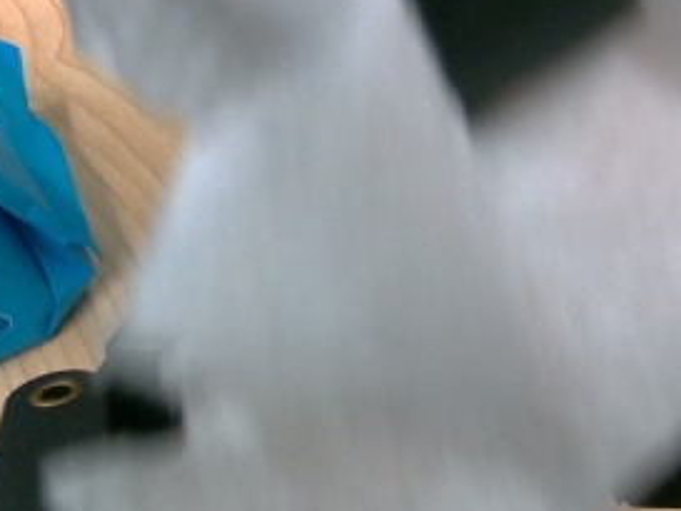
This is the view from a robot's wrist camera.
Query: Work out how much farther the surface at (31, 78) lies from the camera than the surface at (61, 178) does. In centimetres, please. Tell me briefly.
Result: Around 6.7 cm deeper.
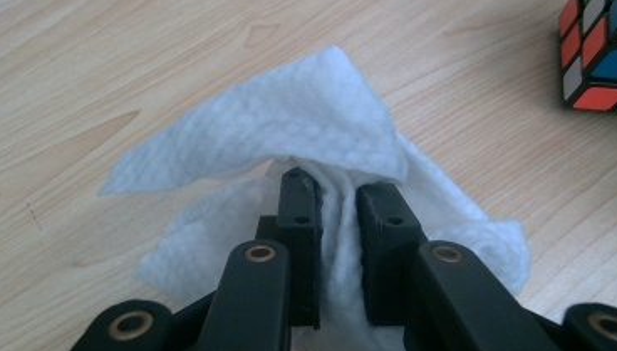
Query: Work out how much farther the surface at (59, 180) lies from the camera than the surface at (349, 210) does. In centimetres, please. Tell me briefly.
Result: Around 7.1 cm deeper.
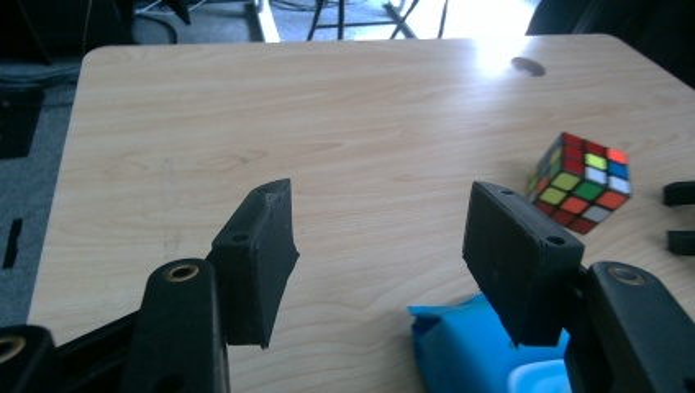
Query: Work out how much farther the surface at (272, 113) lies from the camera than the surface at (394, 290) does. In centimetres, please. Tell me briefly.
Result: Around 10.5 cm deeper.
